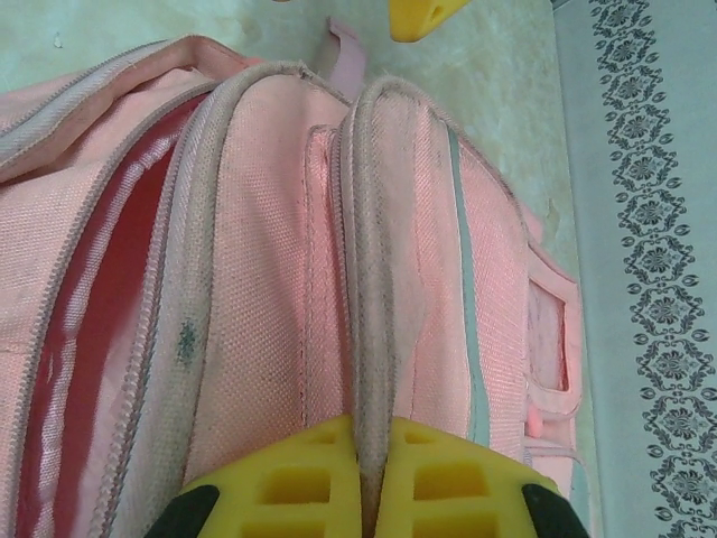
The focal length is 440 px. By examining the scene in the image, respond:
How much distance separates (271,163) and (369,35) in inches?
11.15

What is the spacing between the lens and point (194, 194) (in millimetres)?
95

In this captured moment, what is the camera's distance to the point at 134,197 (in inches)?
5.41

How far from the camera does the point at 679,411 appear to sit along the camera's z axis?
18.01 inches

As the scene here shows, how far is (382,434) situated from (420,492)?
11 millimetres

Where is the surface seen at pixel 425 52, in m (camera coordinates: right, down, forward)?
(0.060, -0.201, 0.396)

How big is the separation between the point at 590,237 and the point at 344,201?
0.547 metres

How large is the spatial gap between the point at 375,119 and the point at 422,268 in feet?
0.147

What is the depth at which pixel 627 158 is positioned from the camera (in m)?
0.554

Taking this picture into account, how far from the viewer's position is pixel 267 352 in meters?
0.097

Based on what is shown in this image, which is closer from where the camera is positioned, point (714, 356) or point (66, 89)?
point (66, 89)

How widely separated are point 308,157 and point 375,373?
0.072 metres

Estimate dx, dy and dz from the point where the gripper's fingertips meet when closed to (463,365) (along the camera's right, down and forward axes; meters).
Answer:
(0.031, -0.007, 0.042)

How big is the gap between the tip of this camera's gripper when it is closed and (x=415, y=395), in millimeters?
30

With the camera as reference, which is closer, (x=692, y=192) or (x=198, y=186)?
(x=198, y=186)

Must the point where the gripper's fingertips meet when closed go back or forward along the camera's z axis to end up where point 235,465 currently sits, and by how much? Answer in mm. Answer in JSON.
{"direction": "back", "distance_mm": 24}

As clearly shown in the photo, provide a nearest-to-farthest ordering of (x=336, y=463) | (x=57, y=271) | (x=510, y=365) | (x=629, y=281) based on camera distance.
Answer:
(x=336, y=463) → (x=57, y=271) → (x=510, y=365) → (x=629, y=281)

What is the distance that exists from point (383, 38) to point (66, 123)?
291 mm

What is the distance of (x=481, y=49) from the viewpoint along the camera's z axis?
470 millimetres

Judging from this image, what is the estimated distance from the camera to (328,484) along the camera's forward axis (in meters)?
0.067

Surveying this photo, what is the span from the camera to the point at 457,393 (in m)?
0.130

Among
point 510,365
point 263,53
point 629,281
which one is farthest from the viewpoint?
point 629,281

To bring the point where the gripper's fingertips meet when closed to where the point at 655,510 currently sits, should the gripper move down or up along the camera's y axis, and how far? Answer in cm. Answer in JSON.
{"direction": "down", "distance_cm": 21.0}

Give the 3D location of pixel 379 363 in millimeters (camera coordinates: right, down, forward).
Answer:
(4, 17, 85)

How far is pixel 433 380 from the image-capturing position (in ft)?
0.409

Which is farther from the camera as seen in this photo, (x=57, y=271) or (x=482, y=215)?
(x=482, y=215)

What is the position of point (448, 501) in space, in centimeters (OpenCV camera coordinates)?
(1.2, 3.1, 6.0)
